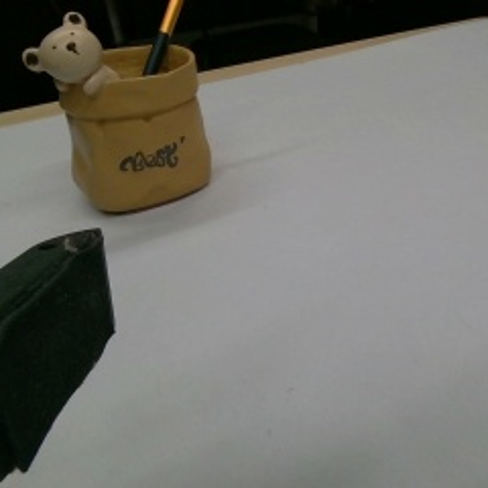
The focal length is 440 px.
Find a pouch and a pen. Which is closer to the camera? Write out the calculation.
Pouch: at (137, 125), depth ≈ 23.5 cm
Pen: at (163, 35), depth ≈ 26.2 cm
Compare the depths: 23.5 < 26.2
Closer: pouch
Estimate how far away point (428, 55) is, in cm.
48.2
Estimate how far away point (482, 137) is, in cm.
32.8
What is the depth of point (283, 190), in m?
0.280
